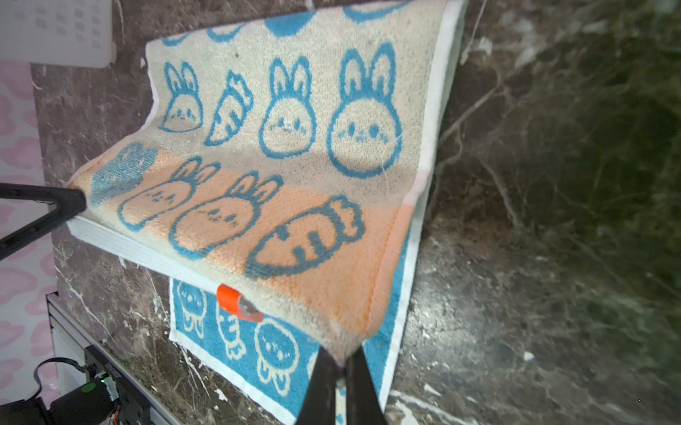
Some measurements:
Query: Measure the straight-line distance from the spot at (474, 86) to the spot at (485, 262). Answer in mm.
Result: 88 mm
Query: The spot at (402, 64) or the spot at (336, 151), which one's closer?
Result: the spot at (402, 64)
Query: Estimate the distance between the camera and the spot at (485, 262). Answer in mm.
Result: 131 mm
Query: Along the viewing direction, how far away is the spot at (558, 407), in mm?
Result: 123 mm
